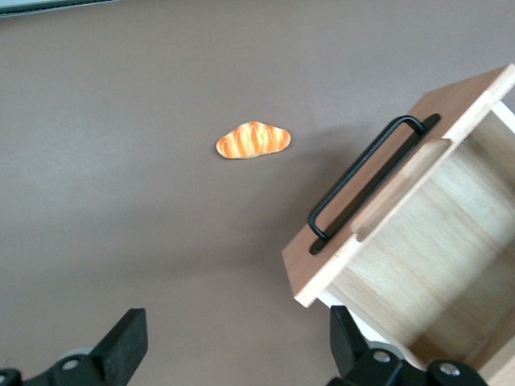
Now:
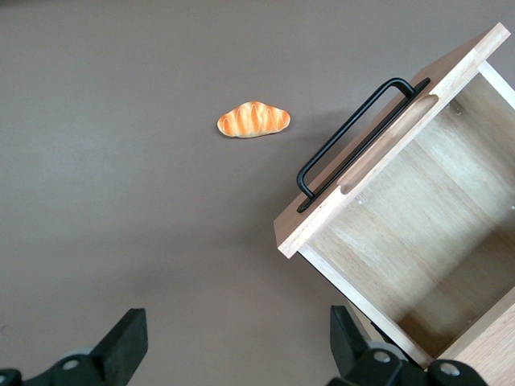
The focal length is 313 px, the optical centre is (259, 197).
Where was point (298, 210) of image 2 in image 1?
[311, 251]
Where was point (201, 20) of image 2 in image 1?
[194, 38]
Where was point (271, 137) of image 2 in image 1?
[272, 157]
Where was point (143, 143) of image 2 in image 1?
[141, 168]
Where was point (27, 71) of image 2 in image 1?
[14, 99]
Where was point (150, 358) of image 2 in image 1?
[160, 380]
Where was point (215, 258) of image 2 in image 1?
[220, 280]
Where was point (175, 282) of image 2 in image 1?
[181, 305]
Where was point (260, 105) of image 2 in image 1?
[259, 126]
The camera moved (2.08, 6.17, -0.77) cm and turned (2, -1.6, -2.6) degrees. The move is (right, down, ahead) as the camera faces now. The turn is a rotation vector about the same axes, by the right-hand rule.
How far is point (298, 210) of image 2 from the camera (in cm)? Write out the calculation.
Same point in image 1: (311, 251)
Lens distortion: small
With the camera's turn undone = (311, 251) rotated by (-2, 1.6, 2.6) degrees = (318, 265)
Disparity in y = 265 − 210 = 55 px
Pixels from centre = 265 − 197 = 68 px
Depth = (focal length × move down − pixels from centre × move ahead) / disparity = (313 × 6.17 − 68 × (-0.77)) / 55 = (1931.21 − (-52.36)) / 55 = 1983.57 / 55 = 36.1 cm
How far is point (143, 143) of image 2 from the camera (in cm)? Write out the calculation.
Same point in image 1: (141, 168)
Lens distortion: small
With the camera's turn undone = (141, 168) rotated by (-2, 1.6, 2.6) degrees = (152, 174)
Disparity in y = 174 − 143 = 31 px
Pixels from centre = 174 − 197 = -23 px
Depth = (focal length × move down − pixels from centre × move ahead) / disparity = (313 × 6.17 − (-23) × (-0.77)) / 31 = (1931.21 − 17.71) / 31 = 1913.5 / 31 = 61.7 cm
